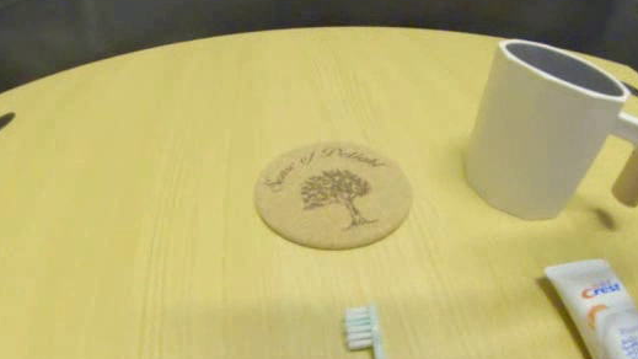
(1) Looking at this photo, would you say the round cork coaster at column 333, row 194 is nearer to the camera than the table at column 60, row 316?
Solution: Nope
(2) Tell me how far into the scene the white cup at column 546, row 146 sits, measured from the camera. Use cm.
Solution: That's 19.3 cm.
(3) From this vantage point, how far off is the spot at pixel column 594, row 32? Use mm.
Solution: Roughly 604 mm from the viewpoint.
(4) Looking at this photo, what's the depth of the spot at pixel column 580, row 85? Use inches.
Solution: Roughly 8.4 in.
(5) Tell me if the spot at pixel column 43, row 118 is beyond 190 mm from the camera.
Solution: Yep
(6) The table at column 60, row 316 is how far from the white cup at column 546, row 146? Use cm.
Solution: 28.7 cm or so.
